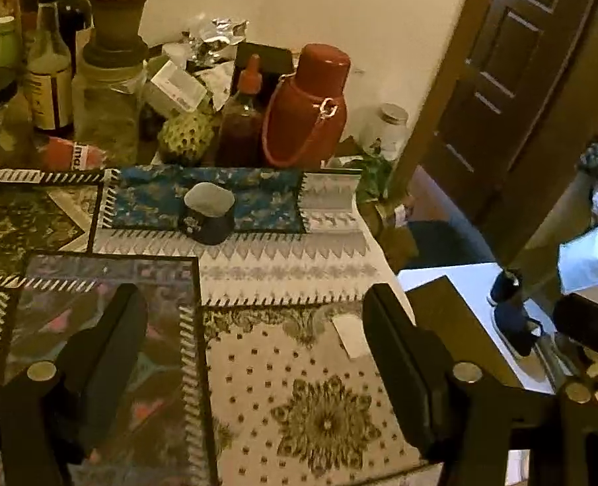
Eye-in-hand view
farther from camera: pixel x=389, y=142 or pixel x=572, y=160?
Answer:
pixel x=572, y=160
Estimate depth: pixel x=513, y=113.
Answer:
146.1 cm
What distance is pixel x=22, y=459 from the camera at?
Answer:
5.1 cm
If I'm looking through this camera, how far away is pixel x=437, y=51?
Answer:
80.3 cm
Is it more than 30 cm from the camera to pixel x=45, y=195?
Answer:
yes
What is the depth value of pixel x=336, y=389?
Answer:
38.0 cm
How far is it from pixel x=45, y=195 over to pixel x=336, y=389?
Answer:
41.3 cm
Report the point-to-point distance between pixel x=389, y=142 and pixel x=513, y=113.
Answer:
96.3 cm
